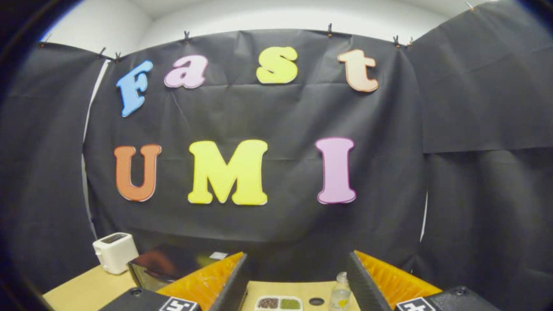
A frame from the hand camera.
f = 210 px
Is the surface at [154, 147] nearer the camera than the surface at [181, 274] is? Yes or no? no
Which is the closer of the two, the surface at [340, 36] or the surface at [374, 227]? surface at [374, 227]
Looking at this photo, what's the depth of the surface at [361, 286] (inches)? 3.6
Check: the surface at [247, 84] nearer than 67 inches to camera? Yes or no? yes
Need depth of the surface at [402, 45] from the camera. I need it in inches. 34.0
